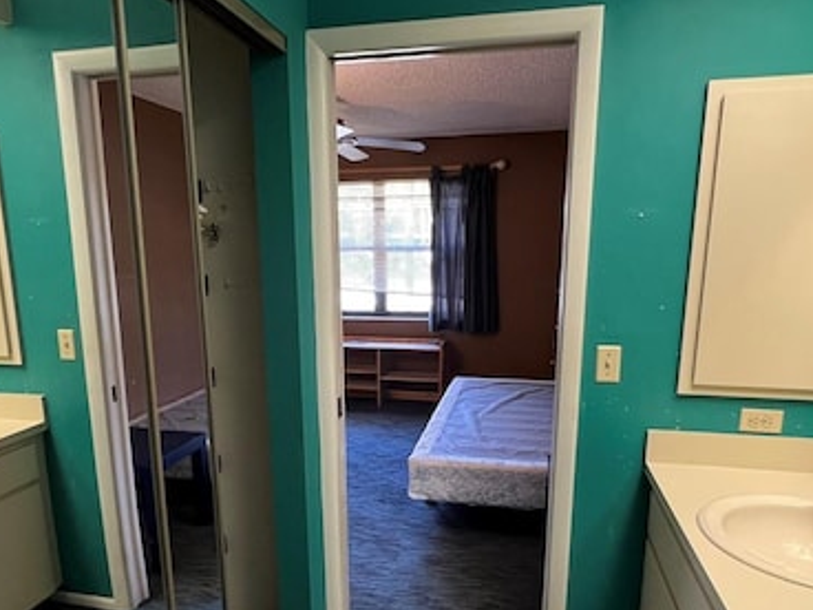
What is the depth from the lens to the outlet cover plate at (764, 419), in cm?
173.3
